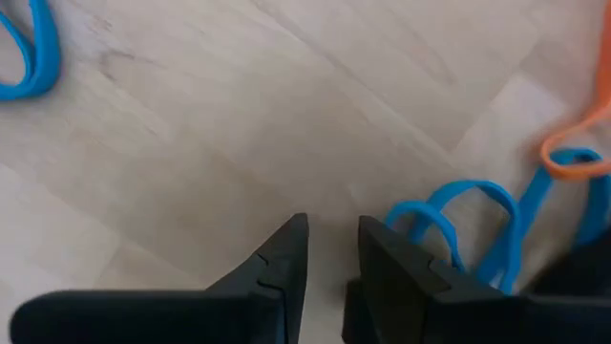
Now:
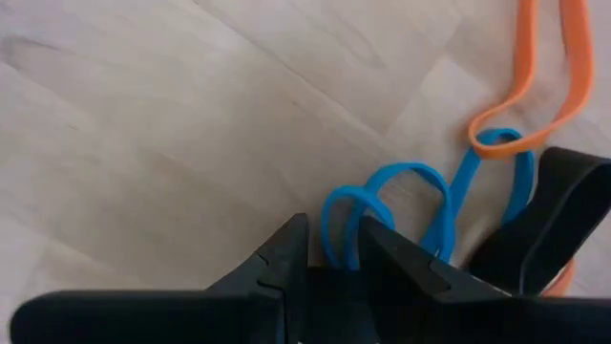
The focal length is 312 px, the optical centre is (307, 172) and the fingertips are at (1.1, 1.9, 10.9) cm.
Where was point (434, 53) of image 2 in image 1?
[508, 71]
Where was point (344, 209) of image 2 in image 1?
[406, 224]
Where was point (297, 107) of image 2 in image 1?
[362, 120]
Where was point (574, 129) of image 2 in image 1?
out of view
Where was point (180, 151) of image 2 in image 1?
[244, 156]
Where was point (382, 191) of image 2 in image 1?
[447, 208]
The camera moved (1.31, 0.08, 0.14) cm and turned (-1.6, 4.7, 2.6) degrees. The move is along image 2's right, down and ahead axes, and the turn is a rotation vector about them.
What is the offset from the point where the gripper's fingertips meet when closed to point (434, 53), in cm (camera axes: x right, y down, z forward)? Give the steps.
Same point in image 1: (508, 71)
Lens distortion: small
Corrected for the turn = (508, 71) rotated by (1.6, -4.7, -2.6) degrees = (471, 58)
Disparity in x = 471 − 434 = 37 px
Pixels from centre = 471 − 307 = 164 px
Depth = (focal length × move right − pixels from centre × move ahead) ÷ disparity = (312 × 1.31 − 164 × 0.14) ÷ 37 = (408.72 − 22.96) ÷ 37 = 385.76 ÷ 37 = 10.4 cm
Right of the camera = (x − centre x) × depth ÷ focal length = (434 − 307) × 10.4 ÷ 312 = 4.2 cm
Down from the camera = (y − centre y) × depth ÷ focal length = (53 − 172) × 10.4 ÷ 312 = -4.0 cm
From the fingertips = (right, down, depth) − fingertips = (4.2, -4.0, 10.4) − (1.1, 1.9, 10.9) = (3.1, -5.9, -0.5) cm
Between the fingers? no
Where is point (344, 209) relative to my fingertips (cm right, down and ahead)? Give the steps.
Same point in image 1: (406, 224)
Lens distortion: small
Corrected for the turn = (406, 224) rotated by (1.6, -4.7, -2.6) degrees = (380, 210)
Disparity in x = 380 − 344 = 36 px
Pixels from centre = 380 − 307 = 73 px
Depth = (focal length × move right − pixels from centre × move ahead) ÷ disparity = (312 × 1.31 − 73 × 0.14) ÷ 36 = (408.72 − 10.22) ÷ 36 = 398.5 ÷ 36 = 11.1 cm
Right of the camera = (x − centre x) × depth ÷ focal length = (344 − 307) × 11.1 ÷ 312 = 1.3 cm
Down from the camera = (y − centre y) × depth ÷ focal length = (209 − 172) × 11.1 ÷ 312 = 1.3 cm
From the fingertips = (right, down, depth) − fingertips = (1.3, 1.3, 11.1) − (1.1, 1.9, 10.9) = (0.2, -0.6, 0.2) cm
Between the fingers? yes
